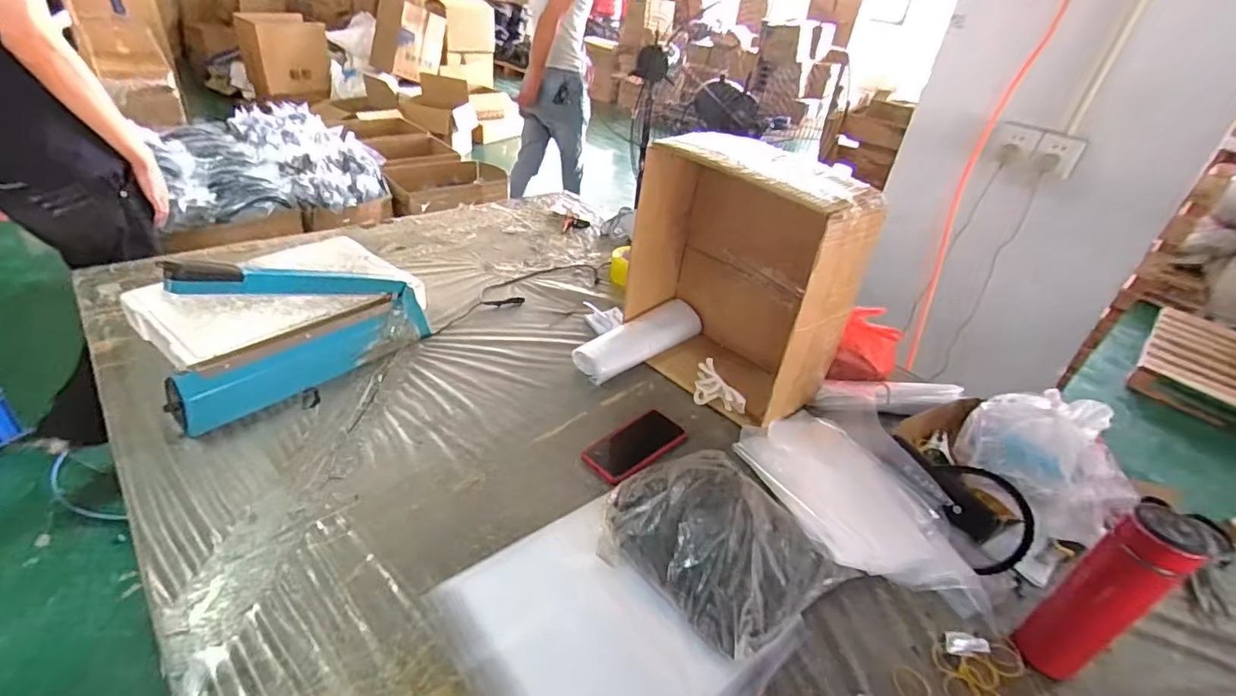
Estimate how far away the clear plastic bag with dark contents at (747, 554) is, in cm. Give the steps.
Edges: (631, 476), (792, 619)
Actual size ~ 27.2 cm
Size in pixels = sqrt((792 - 631)**2 + (619 - 476)**2) = 215 px
Focal length ~ 560 px
Distance = focal length * actual size / size in pixels = 560 * 27.2 / 215 = 70.8 cm
